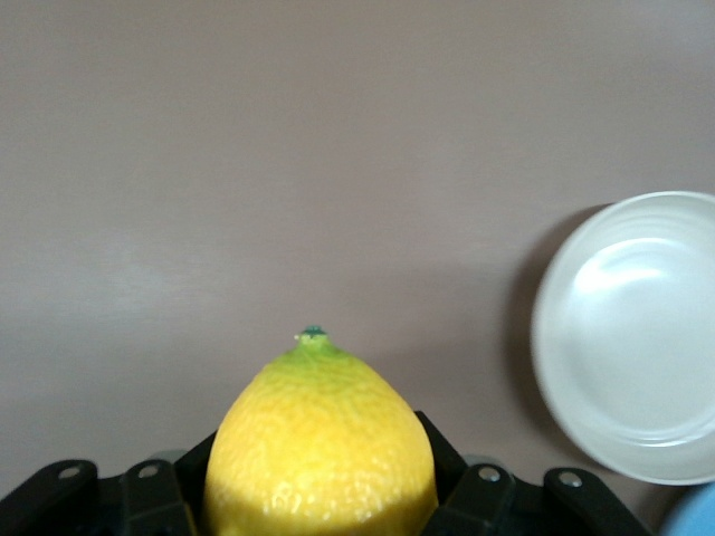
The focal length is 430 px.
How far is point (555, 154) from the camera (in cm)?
30.9
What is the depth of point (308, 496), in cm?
8.9
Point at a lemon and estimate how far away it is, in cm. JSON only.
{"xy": [321, 452], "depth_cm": 9.3}
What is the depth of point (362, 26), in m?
0.301
